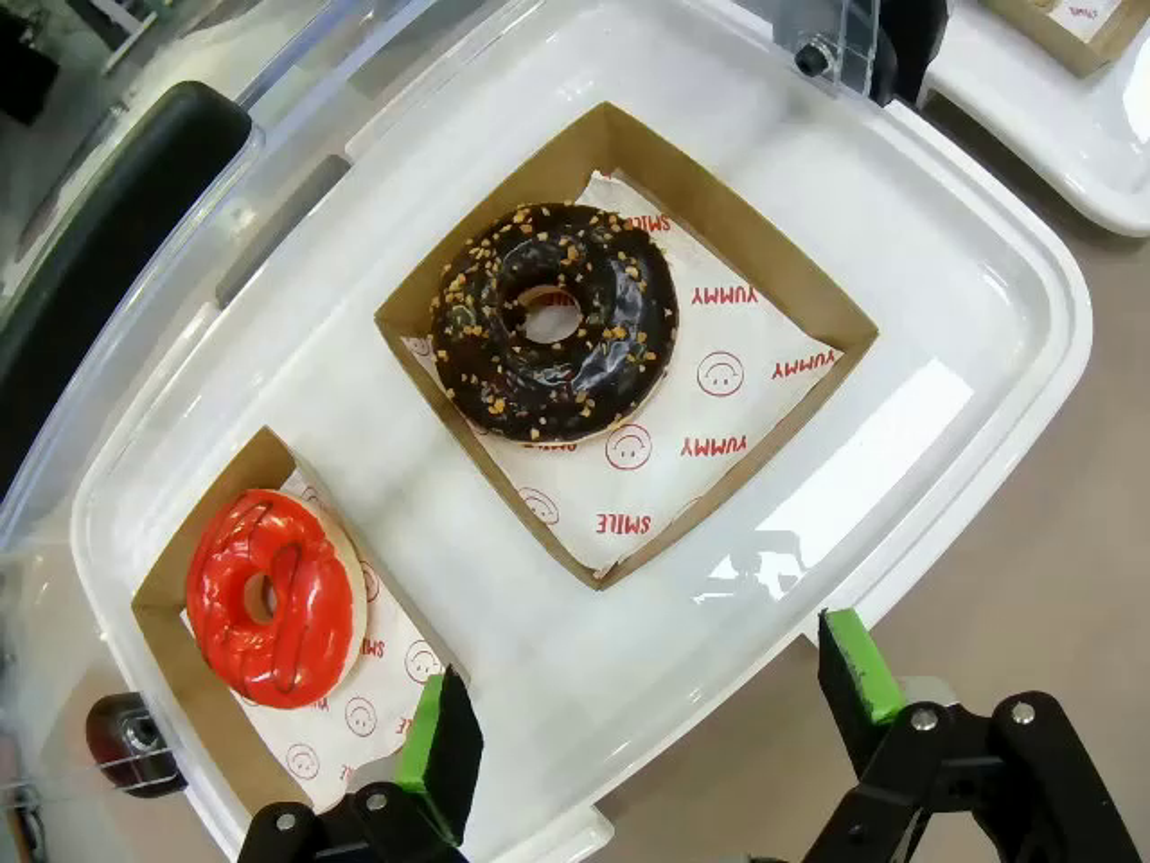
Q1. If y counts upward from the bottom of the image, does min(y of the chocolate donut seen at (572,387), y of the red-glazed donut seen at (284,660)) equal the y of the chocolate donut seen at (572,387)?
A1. No

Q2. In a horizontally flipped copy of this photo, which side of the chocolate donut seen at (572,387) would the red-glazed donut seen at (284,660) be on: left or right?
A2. Right

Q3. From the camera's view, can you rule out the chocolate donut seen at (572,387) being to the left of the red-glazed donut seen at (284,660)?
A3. Yes

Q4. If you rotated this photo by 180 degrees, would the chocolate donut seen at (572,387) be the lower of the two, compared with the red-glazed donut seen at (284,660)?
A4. Yes

